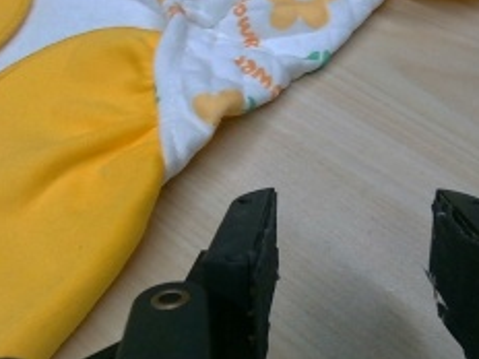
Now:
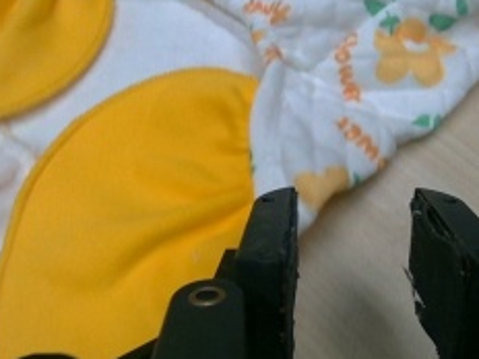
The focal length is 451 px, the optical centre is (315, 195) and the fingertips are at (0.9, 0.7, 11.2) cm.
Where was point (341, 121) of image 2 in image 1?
[239, 59]
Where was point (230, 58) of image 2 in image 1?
[140, 22]
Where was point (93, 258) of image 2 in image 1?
[8, 181]
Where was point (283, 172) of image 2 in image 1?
[184, 98]
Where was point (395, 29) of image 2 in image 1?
out of view
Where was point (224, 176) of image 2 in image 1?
[131, 109]
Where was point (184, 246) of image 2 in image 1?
[96, 165]
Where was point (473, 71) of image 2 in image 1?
[356, 14]
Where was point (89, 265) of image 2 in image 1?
[4, 187]
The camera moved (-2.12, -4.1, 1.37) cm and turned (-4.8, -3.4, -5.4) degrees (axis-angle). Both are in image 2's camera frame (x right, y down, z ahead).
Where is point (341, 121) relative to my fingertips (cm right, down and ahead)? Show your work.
In image 1: (239, 59)
Lens distortion: small
Corrected for the turn = (239, 59) rotated by (4.8, 3.4, 5.4) degrees = (280, 12)
Parallax in y = 12 - 121 = -109 px
Pixels from centre = 12 - 195 = -183 px
Depth = (focal length * move down - pixels from centre * move ahead) / parallax = (451 * (-4.1) - (-183) * 1.37) / (-109) = (-1849.1 - (-250.71)) / (-109) = -1598.39 / (-109) = 14.7 cm
Right of the camera = (x - centre x) * depth / focal length = (341 - 315) * 14.7 / 451 = 0.8 cm
Down from the camera = (y - centre y) * depth / focal length = (121 - 195) * 14.7 / 451 = -2.4 cm
Offset = (right, down, depth) - fingertips = (0.8, -2.4, 14.7) - (0.9, 0.7, 11.2) = (-0.1, -3.1, 3.5) cm
Between the fingers? no
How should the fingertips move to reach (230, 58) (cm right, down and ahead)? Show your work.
In image 1: (140, 22)
Lens distortion: small
Corrected for the turn = (140, 22) rotated by (4.8, 3.4, 5.4) degrees = (183, -34)
Parallax in y = -34 - 58 = -92 px
Pixels from centre = -34 - 195 = -229 px
Depth = (focal length * move down - pixels from centre * move ahead) / parallax = (451 * (-4.1) - (-229) * 1.37) / (-92) = (-1849.1 - (-313.73)) / (-92) = -1535.37 / (-92) = 16.7 cm
Right of the camera = (x - centre x) * depth / focal length = (230 - 315) * 16.7 / 451 = -3.1 cm
Down from the camera = (y - centre y) * depth / focal length = (58 - 195) * 16.7 / 451 = -5.1 cm
Offset = (right, down, depth) - fingertips = (-3.1, -5.1, 16.7) - (0.9, 0.7, 11.2) = (-4.0, -5.8, 5.5) cm
Between the fingers? no
